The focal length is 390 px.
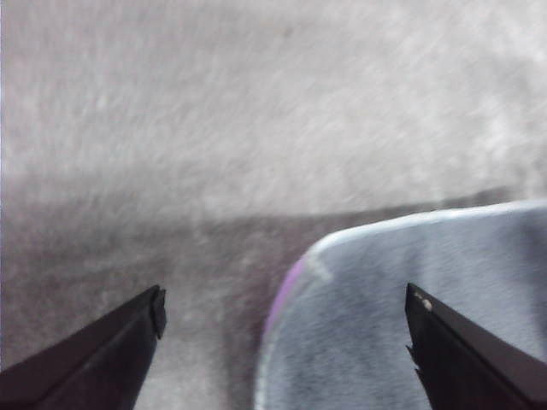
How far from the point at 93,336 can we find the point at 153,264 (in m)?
0.04

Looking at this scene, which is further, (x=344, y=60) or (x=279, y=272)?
(x=344, y=60)

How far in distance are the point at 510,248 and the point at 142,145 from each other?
236 millimetres

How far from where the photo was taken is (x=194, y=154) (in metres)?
0.15

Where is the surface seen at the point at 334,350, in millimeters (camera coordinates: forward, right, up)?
(167, 22, -63)

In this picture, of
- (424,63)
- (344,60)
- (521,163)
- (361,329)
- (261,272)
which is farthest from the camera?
(521,163)

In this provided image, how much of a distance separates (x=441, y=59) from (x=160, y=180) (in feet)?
0.68

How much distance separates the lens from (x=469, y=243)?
0.766ft

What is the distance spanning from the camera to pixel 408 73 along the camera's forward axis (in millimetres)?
234

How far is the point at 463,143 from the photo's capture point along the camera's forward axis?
0.824 feet

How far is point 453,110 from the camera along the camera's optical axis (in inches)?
9.92

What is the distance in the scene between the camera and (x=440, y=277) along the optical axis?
0.699 ft

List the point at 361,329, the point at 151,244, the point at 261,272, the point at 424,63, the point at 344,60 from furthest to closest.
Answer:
the point at 424,63
the point at 344,60
the point at 361,329
the point at 261,272
the point at 151,244

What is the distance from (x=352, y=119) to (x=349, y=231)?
60mm

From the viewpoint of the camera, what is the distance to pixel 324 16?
204 millimetres

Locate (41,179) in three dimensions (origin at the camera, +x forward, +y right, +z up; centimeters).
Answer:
(12.1, -7.6, 0.8)

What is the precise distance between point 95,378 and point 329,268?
0.11 m

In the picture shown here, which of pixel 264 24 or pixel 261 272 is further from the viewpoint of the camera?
pixel 264 24

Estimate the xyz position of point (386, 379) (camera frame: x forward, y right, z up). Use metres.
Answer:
(0.180, 0.047, -0.081)

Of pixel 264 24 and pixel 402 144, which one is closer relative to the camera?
pixel 264 24

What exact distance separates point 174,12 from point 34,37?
0.05 metres

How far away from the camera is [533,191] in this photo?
0.29 meters

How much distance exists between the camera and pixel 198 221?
5.75 inches
